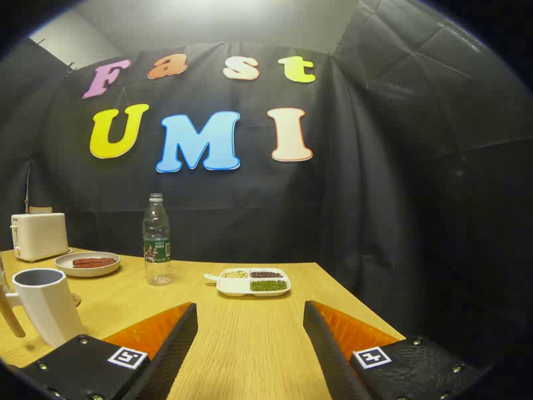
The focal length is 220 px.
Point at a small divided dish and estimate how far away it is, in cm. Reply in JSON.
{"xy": [233, 287], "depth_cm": 40.0}
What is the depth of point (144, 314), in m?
0.289
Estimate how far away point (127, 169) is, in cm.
78.3
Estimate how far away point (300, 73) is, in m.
0.833
